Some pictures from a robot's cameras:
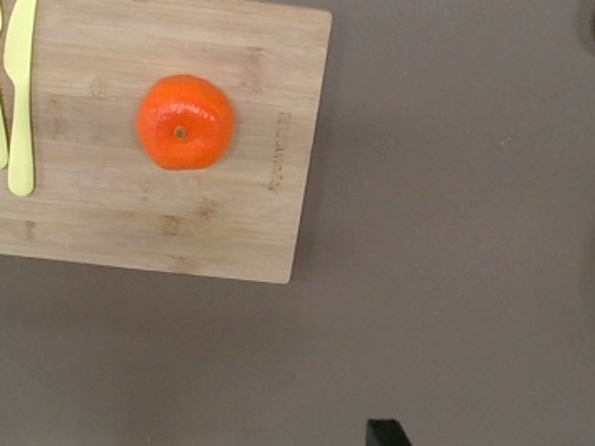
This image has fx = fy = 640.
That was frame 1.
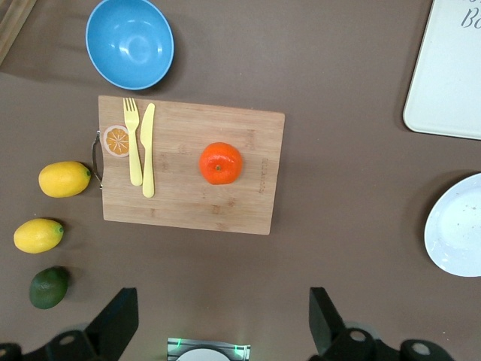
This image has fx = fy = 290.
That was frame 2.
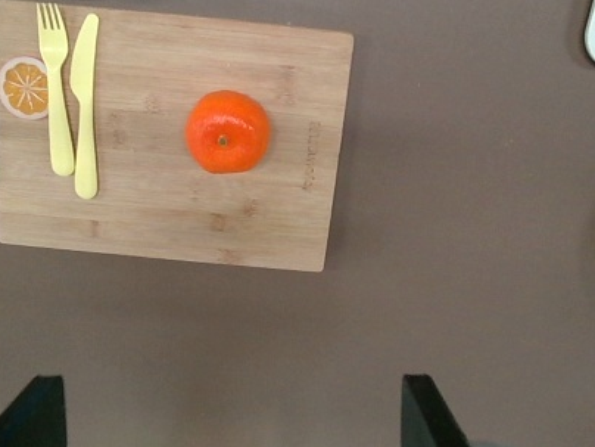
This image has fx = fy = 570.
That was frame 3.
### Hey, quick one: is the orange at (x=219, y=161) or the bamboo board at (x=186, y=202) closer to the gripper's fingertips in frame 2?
orange

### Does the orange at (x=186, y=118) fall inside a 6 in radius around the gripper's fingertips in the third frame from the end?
No.

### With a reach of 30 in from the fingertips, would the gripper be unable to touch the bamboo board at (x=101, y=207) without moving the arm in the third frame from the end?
No.

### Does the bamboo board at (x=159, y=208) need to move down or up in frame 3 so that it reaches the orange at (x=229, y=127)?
up

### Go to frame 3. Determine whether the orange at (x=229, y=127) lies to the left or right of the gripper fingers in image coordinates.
left

